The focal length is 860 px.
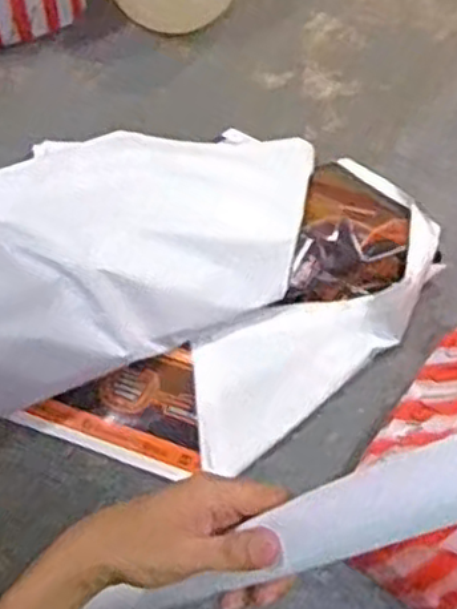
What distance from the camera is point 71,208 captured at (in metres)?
1.72

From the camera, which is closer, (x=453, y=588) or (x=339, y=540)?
(x=339, y=540)

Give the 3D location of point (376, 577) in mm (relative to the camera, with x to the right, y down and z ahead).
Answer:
(248, 459, 1475)

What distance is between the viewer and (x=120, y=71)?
6.699ft

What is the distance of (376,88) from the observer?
79.28 inches

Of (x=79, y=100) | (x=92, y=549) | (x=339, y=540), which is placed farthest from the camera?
(x=79, y=100)

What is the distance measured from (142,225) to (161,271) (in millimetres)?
102

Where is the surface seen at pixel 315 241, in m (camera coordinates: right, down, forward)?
(0.176, -0.128, 1.763)

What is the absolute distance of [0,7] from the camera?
189.5 cm

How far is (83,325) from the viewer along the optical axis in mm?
1651

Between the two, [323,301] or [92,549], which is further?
[323,301]

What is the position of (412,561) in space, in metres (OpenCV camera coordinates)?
(0.297, 0.417, 1.425)

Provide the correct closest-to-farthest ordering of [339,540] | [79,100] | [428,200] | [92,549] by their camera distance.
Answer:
1. [339,540]
2. [92,549]
3. [428,200]
4. [79,100]

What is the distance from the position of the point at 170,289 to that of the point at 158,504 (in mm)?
1215

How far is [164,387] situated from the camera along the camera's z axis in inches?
66.81

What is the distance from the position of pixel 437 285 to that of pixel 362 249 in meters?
0.17

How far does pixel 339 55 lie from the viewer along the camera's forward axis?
205.3 cm

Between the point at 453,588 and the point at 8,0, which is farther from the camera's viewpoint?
the point at 8,0

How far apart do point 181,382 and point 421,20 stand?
42.93 inches

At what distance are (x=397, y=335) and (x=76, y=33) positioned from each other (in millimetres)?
1044

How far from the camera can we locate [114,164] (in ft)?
5.96

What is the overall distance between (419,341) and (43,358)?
2.489 ft
